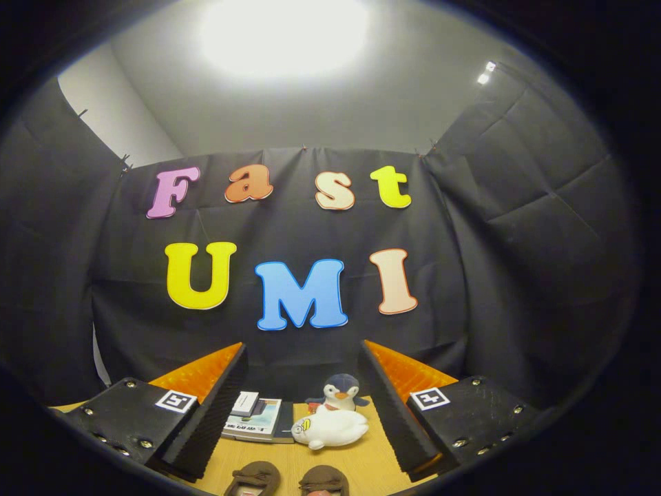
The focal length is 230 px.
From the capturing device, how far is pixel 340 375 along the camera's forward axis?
20.94 inches

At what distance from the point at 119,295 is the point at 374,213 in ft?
4.280

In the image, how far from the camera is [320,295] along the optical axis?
34.22 inches

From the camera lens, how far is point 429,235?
969 mm

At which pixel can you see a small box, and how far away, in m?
[245,403], 0.494 m

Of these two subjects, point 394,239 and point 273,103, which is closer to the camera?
point 394,239

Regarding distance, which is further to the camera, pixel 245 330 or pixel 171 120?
pixel 171 120

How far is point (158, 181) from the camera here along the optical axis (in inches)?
36.38

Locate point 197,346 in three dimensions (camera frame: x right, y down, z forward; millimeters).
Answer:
(-530, 458, 717)

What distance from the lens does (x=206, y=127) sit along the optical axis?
1.704 metres

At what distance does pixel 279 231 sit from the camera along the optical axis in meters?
0.938

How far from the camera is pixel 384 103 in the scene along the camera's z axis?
1.673 m

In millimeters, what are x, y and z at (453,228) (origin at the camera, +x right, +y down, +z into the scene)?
(595, -112, 974)

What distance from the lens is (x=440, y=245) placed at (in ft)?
3.095

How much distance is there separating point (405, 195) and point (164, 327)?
1.325m

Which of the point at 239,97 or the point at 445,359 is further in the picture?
the point at 239,97

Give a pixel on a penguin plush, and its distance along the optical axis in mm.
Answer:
(341,392), 492 mm

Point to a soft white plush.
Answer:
(332, 426)

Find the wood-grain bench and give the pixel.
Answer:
(363, 462)

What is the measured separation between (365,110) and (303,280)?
6.326ft

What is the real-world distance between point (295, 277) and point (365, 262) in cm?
30.1
